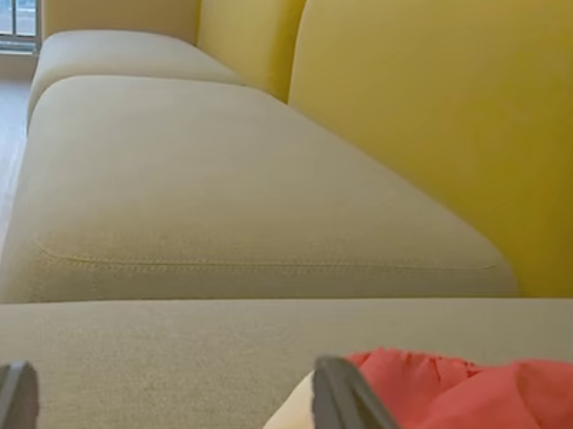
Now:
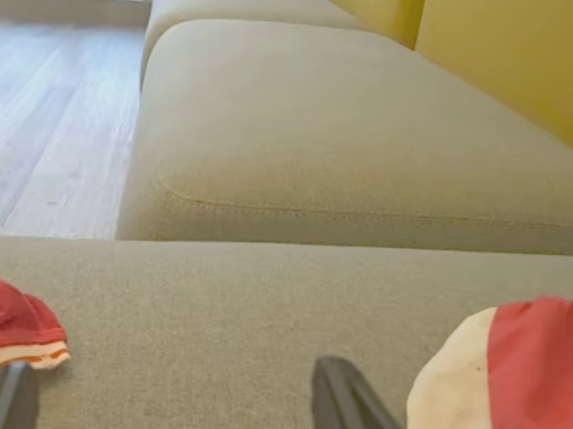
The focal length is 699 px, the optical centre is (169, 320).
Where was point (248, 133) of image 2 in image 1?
[121, 190]
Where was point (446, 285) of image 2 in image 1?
[299, 336]
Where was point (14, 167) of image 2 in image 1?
out of view
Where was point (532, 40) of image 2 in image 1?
[388, 93]
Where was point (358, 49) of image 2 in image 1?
[232, 103]
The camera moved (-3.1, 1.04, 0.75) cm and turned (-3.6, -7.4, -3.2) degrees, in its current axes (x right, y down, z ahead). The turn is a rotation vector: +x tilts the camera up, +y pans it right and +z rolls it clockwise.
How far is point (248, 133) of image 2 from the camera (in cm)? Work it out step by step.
Match in image 1: (121, 190)
Lens distortion: small
Corrected for the turn = (121, 190) rotated by (3.6, 7.4, 3.2) degrees = (220, 144)
Shift in x = 220 - 248 = -28 px
Pixels from centre = 220 - 169 = 51 px
Depth = (focal length * move right - pixels from centre * move ahead) / shift = (699 * (-3.1) - 51 * 0.75) / (-28) = (-2166.9 - 38.25) / (-28) = -2205.15 / (-28) = 78.8 cm
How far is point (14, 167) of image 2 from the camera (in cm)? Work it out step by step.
Match in image 1: out of view, so can't triangulate
Depth by eye ~ 170.8 cm
